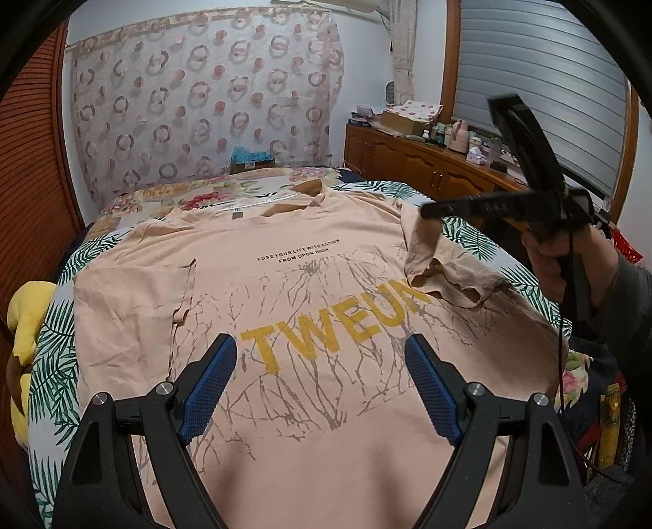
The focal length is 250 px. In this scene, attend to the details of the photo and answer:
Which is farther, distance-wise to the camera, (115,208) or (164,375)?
(115,208)

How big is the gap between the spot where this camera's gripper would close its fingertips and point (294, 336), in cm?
7.0

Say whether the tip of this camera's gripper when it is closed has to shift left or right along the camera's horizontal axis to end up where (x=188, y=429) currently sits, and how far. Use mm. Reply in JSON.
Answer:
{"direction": "left", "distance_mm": 40}

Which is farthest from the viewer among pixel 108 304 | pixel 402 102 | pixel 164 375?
pixel 402 102

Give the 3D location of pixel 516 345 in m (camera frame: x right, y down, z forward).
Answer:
(0.198, 0.071, 0.191)

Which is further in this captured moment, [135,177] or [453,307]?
[135,177]

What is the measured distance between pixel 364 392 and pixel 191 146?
203.6 centimetres

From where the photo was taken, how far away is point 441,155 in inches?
49.71

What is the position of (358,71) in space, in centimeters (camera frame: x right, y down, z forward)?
(34.0, -178.3, 167.4)

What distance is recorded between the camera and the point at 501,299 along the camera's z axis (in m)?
0.238

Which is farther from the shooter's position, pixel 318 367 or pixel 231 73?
pixel 231 73

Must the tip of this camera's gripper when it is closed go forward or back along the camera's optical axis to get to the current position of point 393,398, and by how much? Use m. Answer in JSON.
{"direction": "forward", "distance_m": 0.027}

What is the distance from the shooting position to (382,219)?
1.187ft

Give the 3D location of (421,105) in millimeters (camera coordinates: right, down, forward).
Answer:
(802, -1332, 1547)

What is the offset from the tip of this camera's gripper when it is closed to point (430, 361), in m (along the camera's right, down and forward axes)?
(0.044, 0.000, -0.042)

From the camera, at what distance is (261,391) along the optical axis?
15.8cm

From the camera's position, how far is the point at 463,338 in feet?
0.658

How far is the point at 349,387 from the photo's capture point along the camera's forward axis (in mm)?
164

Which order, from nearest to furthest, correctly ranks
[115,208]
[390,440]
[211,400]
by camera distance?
[211,400]
[390,440]
[115,208]

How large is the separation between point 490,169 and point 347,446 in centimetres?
162.3

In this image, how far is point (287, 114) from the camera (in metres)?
1.731

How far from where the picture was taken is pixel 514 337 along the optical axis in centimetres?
19.8

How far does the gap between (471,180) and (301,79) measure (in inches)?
58.70

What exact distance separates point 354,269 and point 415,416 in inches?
6.43

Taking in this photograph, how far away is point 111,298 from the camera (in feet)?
0.654

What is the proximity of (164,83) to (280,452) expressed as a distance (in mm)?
2120

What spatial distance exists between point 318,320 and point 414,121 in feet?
5.854
